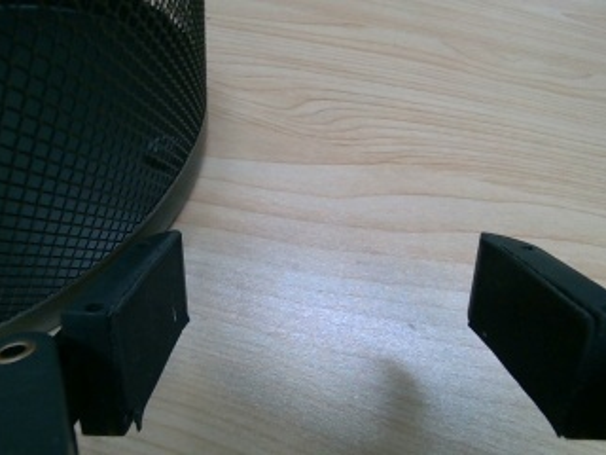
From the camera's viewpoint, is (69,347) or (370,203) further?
(370,203)

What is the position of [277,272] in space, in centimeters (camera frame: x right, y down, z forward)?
(-0.8, 1.4, 13.2)

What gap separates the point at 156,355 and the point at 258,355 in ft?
0.14

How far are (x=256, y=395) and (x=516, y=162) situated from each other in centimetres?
13.8

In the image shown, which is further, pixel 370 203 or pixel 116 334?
pixel 370 203

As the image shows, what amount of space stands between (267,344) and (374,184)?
7.3cm

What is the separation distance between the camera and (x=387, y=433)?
10.9 centimetres

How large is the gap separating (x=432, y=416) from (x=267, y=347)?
4.9 cm

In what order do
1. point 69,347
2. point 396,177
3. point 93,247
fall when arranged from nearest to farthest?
point 69,347
point 93,247
point 396,177

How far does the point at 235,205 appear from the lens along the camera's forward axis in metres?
0.14

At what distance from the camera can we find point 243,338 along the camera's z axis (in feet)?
0.39

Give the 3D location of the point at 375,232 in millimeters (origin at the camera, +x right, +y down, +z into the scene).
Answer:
(25, 2, 145)

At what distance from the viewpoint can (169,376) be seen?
0.365 ft

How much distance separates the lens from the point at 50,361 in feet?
0.18

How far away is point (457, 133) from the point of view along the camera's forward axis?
0.586 ft

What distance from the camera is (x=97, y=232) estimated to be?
11.0 cm

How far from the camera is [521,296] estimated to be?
0.267ft
